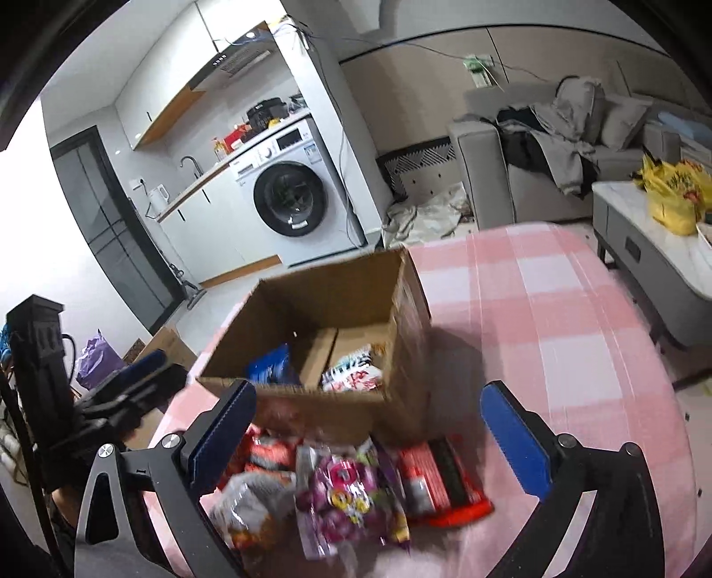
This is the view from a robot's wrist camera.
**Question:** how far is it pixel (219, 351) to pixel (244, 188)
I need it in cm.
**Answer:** approx. 184.2 centimetres

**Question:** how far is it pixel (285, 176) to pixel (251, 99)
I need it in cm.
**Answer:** approx. 102.2 centimetres

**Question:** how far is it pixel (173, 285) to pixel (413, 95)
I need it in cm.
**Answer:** approx. 292.8 centimetres

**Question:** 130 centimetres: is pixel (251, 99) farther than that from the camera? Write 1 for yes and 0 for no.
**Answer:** 1

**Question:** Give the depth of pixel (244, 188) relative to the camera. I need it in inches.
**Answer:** approx. 66.7 inches

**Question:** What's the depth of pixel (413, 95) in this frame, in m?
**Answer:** approx. 1.580 metres

